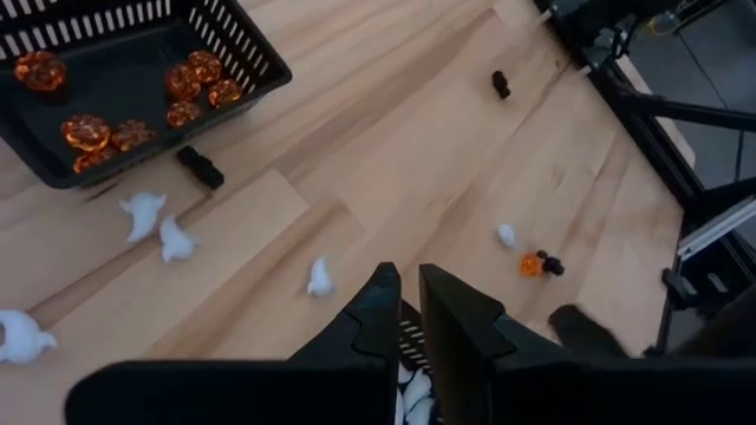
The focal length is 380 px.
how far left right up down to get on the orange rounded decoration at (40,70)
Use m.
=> 0.214 m left and 0.060 m up
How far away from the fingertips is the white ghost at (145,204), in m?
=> 0.203 m
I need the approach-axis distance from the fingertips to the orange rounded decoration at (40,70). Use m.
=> 0.146 m
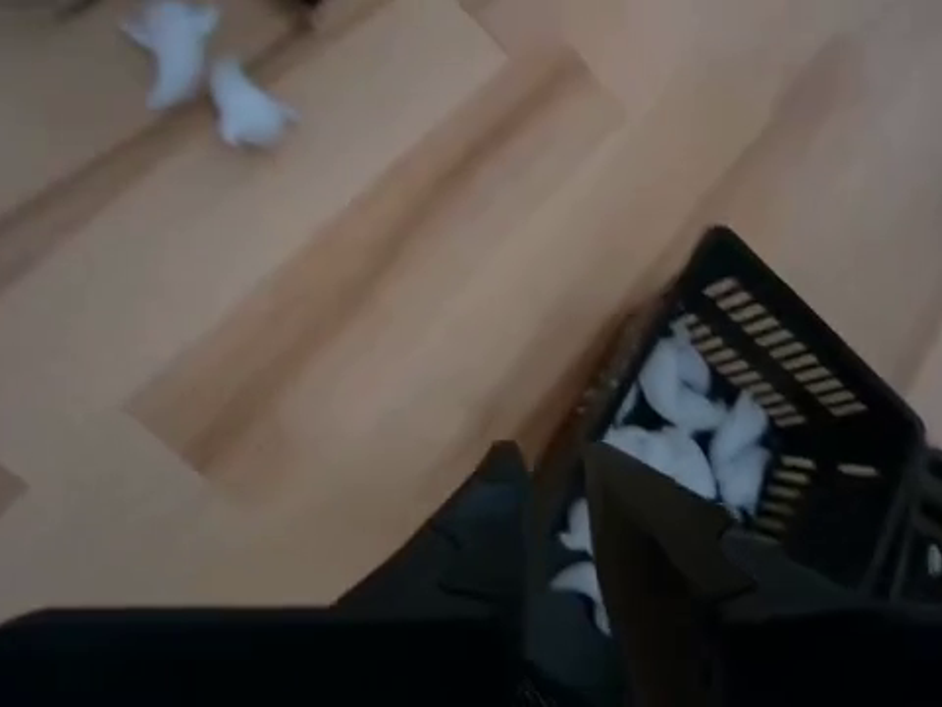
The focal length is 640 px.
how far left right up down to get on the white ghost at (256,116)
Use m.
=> 0.085 m left and 0.059 m up
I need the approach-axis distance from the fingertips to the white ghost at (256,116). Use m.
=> 0.104 m
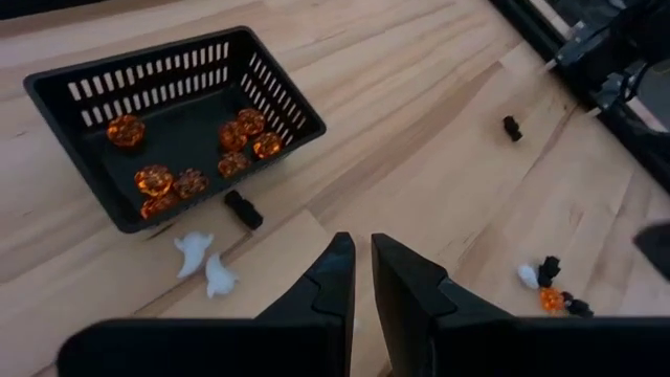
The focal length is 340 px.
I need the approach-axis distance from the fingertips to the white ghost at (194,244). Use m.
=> 0.112 m
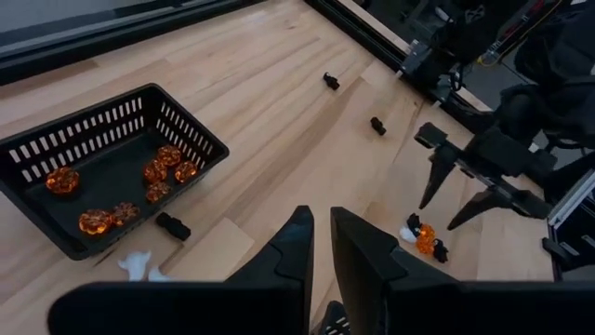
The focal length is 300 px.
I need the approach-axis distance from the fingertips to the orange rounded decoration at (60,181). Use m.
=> 0.146 m
